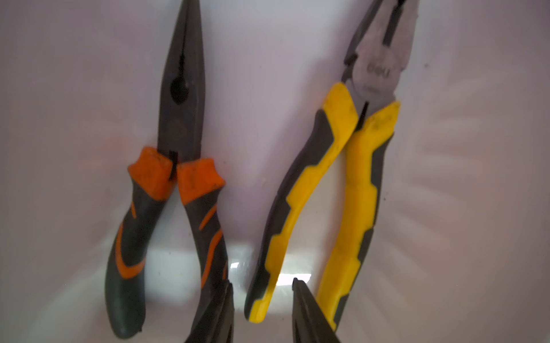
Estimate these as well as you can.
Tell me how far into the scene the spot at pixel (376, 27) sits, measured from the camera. 7.8 centimetres
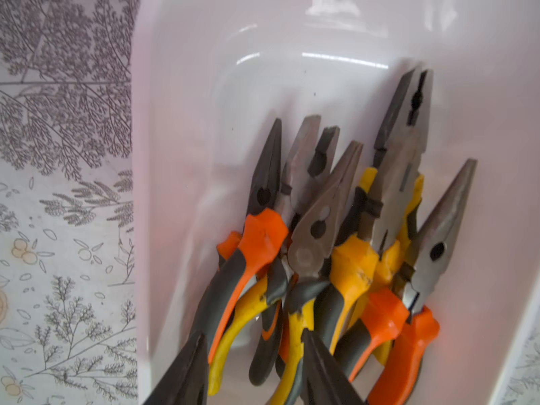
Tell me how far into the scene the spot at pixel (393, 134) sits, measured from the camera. 12.4 centimetres
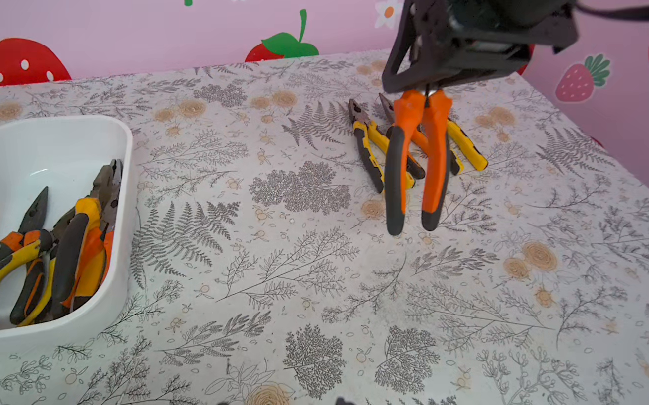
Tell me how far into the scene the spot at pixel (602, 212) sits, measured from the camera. 45.6 centimetres
